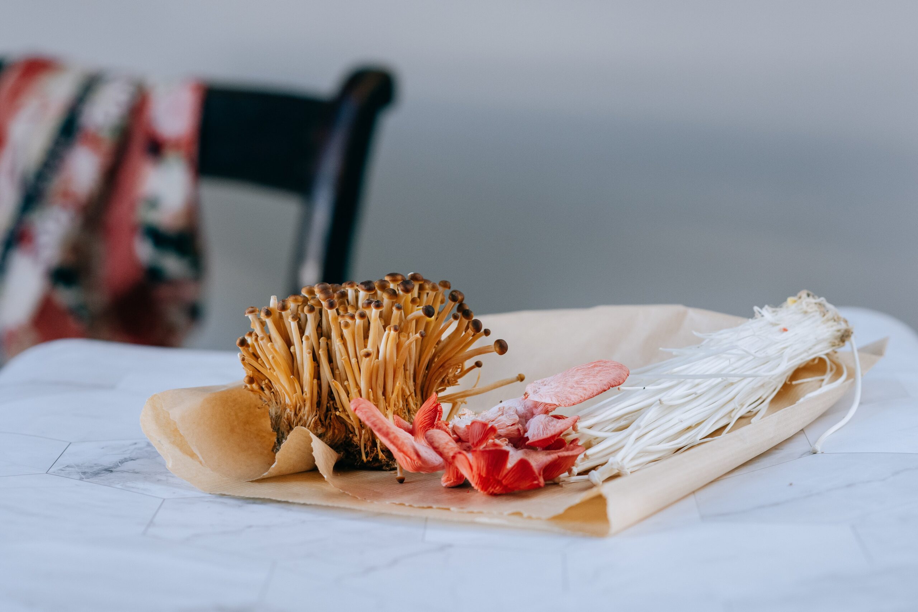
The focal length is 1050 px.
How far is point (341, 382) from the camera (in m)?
0.470
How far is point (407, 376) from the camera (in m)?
0.483
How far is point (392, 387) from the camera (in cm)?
47.3
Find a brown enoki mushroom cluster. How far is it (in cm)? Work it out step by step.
Location: (363, 356)
Opposite edges: (247, 378), (506, 342)
Size in the image = √((506 - 247)² + (378 - 342)²) = 261 px
Actual size ≈ 11.7 cm
Depth = focal length × actual size / size in the image = 1050 × 11.7 / 261 = 47.1 cm
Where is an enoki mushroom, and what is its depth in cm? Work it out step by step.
Location: (710, 388)
Opposite edges: (566, 476), (842, 319)
Size in the image = √((842 - 566)² + (476 - 319)²) = 318 px
Actual size ≈ 15.5 cm
Depth = focal length × actual size / size in the image = 1050 × 15.5 / 318 = 51.2 cm
